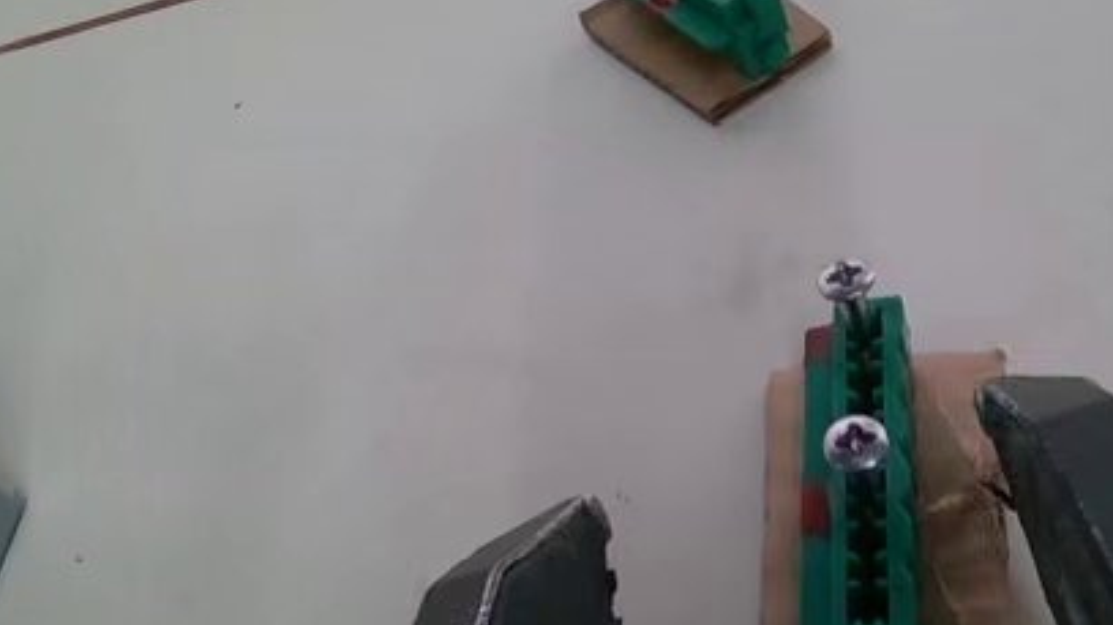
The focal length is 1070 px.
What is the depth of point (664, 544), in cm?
12.2
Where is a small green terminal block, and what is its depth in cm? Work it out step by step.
Position in the image: (860, 618)
Edge pixels: (803, 493), (915, 493)
Span in the image = 915 − 803 = 112 px
Real span ≈ 1.1 cm
Depth = focal length × real span ÷ span in the image = 1070 × 1.1 ÷ 112 = 10.5 cm
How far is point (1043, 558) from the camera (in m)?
0.098
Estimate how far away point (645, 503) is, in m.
0.125
